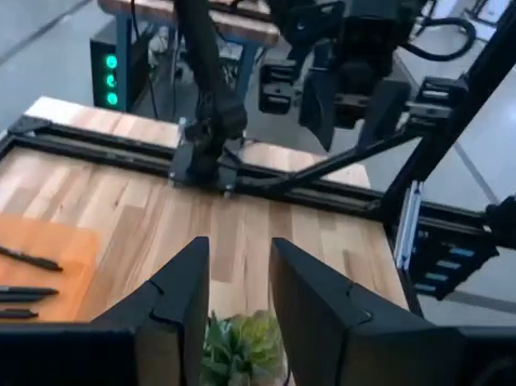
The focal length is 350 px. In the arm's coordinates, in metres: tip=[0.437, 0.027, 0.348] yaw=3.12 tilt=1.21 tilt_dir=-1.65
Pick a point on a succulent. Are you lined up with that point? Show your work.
Succulent: pixel (243, 346)
Spot straight below the gripper: below the image
Offset right in the image ~ 0.059 m
Offset up in the image ~ 0.096 m
Image right, in the arm's axes = (cos(yaw), sin(yaw)) = (cos(3.12), sin(3.12)) = (-1.000, 0.022)
Image up, in the arm's axes = (-sin(yaw), cos(yaw)) = (-0.022, -1.000)
Move = offset right * image right + offset up * image up = 0.059 * (-1.000, 0.022) + 0.096 * (-0.022, -1.000) = (-0.061, -0.095) m
New position = tip + move = (0.437, 0.027) + (-0.061, -0.095) = (0.376, -0.068) m
Length of the move = sqrt((-0.061)**2 + (-0.095)**2) = 0.113 m
Lined up (within 0.02 m)? 0.113 >= 0.02, so no
